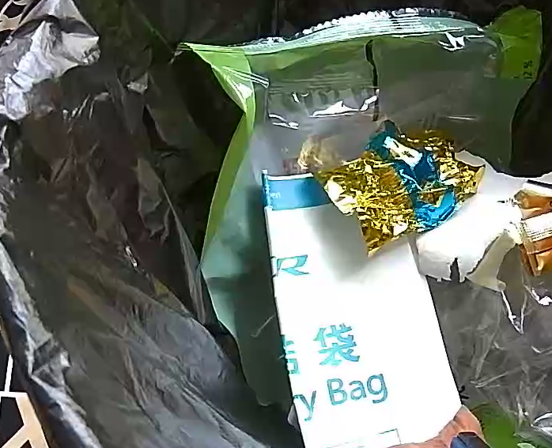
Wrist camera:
Does the camera see point column 311, row 65 at a greater distance than point column 528, row 130? Reply YES or NO.
Answer: NO.
Depth of point column 367, row 234 from the viewer? Round it.
Answer: Around 22 cm.
Which is nearer to the camera, would you say: point column 426, row 293 or point column 503, row 153?
Answer: Point column 426, row 293.
please estimate depth for point column 405, row 345
Round it.
Answer: Around 21 cm.
